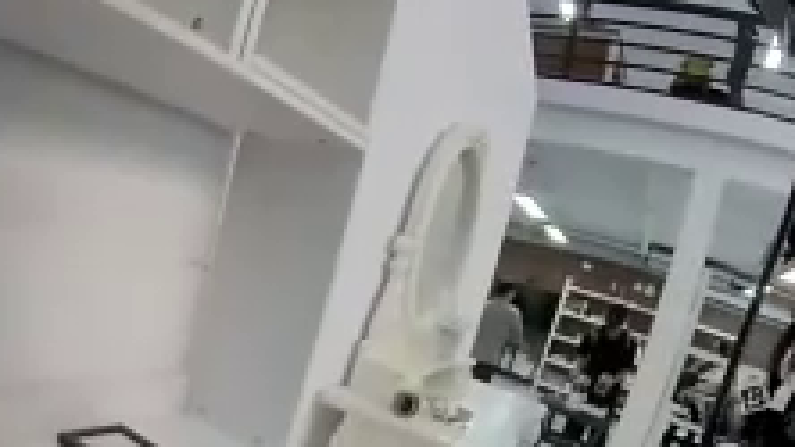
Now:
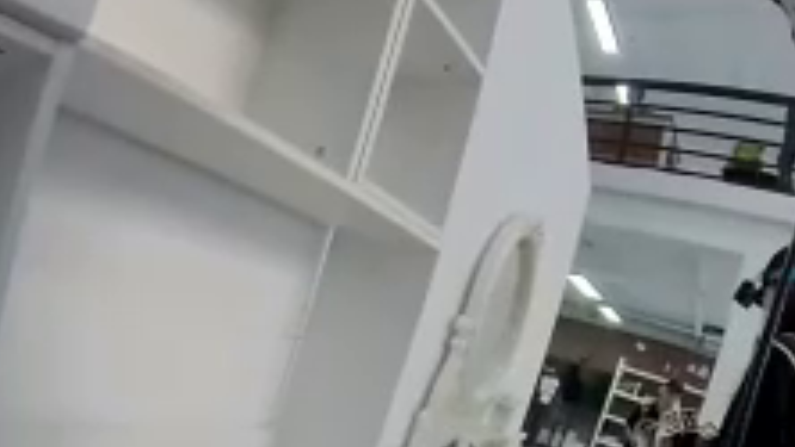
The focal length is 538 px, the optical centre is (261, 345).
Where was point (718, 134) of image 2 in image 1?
[666, 48]
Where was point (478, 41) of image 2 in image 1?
out of view
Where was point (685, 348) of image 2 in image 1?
[631, 267]
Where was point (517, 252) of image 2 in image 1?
[460, 165]
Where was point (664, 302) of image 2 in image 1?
[609, 219]
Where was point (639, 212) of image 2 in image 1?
[585, 128]
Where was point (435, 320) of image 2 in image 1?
[367, 235]
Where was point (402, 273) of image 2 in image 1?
[323, 180]
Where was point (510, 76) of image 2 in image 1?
out of view
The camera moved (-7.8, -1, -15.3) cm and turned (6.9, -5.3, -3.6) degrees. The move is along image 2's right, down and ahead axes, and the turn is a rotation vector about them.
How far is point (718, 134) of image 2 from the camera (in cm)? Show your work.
Same point in image 1: (666, 48)
Lens distortion: too large to triangulate
Estimated depth ~ 333.7 cm
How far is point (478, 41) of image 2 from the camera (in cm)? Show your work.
Same point in image 1: out of view, so can't triangulate
Estimated depth ~ 85.4 cm
